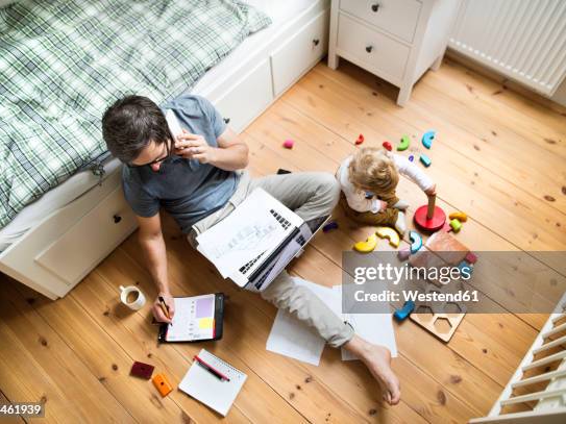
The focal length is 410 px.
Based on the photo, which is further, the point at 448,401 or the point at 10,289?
the point at 10,289

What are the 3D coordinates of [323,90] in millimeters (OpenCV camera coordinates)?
(202, -606, 2028)

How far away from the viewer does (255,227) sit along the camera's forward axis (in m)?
1.38

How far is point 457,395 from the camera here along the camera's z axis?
133 centimetres

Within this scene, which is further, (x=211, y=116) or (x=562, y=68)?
(x=562, y=68)

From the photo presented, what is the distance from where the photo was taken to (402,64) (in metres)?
1.79

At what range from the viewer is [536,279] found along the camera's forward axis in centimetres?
152

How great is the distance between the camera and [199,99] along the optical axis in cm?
134

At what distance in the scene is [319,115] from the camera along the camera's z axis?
1946 millimetres

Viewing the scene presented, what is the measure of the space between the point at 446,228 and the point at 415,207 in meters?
0.15

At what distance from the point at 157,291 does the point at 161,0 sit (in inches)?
45.2

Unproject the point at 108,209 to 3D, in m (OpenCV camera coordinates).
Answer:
(-0.63, -0.01, 1.47)

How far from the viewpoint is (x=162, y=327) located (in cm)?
148

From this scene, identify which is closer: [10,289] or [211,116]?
[211,116]

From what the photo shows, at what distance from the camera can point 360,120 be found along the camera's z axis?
1.92 meters

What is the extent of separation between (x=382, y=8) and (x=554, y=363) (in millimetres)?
1458

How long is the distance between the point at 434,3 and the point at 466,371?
1.32m

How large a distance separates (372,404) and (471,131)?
126 centimetres

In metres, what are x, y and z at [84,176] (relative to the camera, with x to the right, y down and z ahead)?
(-0.64, -0.11, 1.32)

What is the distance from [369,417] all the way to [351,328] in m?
0.28

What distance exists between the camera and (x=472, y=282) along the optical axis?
152 centimetres
